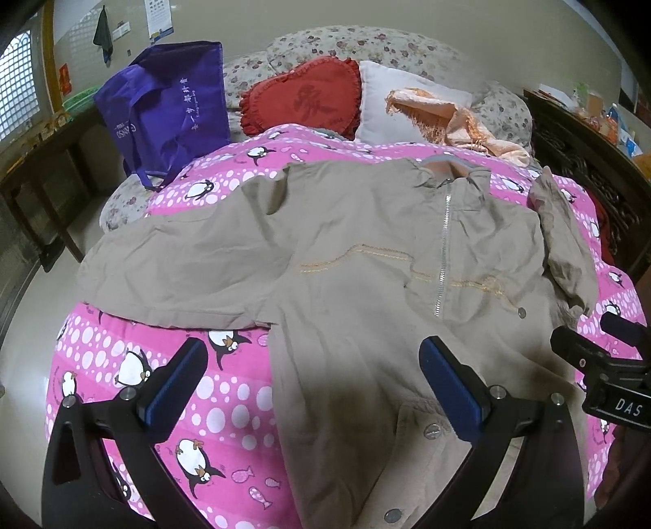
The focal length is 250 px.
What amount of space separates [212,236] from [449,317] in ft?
0.867

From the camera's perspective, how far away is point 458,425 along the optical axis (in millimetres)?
64

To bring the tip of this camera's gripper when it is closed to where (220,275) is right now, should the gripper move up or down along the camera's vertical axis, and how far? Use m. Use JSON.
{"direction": "up", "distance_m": 0.026}

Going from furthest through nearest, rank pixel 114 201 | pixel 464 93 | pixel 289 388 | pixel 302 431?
pixel 464 93
pixel 114 201
pixel 289 388
pixel 302 431

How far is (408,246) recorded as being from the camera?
0.254 metres

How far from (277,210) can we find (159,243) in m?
0.164

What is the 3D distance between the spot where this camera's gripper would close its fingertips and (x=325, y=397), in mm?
86

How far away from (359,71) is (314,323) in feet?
2.750

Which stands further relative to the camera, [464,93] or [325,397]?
[464,93]

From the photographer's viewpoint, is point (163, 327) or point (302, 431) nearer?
point (302, 431)

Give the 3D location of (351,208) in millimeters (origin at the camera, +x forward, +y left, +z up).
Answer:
(266, -42, 64)

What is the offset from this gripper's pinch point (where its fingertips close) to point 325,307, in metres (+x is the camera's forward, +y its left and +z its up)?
(0.095, -0.012, -0.002)

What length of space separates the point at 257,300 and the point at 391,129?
0.662 m

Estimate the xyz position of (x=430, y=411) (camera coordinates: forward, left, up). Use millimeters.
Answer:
(161, -94, -116)

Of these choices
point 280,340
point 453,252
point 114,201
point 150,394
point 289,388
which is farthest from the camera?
point 114,201

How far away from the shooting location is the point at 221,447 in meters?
0.169

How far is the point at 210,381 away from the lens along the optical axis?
0.209 metres

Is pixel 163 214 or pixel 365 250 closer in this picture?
pixel 365 250

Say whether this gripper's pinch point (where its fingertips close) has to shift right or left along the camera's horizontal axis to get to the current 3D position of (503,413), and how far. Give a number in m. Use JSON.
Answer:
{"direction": "right", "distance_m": 0.059}

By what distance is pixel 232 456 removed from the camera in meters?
0.164

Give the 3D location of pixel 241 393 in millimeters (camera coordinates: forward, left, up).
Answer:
(204, 66, -116)

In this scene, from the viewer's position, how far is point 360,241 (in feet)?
0.761

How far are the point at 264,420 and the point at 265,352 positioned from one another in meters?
0.067

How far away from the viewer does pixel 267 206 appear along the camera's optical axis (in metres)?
0.282

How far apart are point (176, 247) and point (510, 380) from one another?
0.398 m

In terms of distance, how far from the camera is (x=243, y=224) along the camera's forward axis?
0.827 feet

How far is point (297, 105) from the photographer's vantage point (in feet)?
2.169
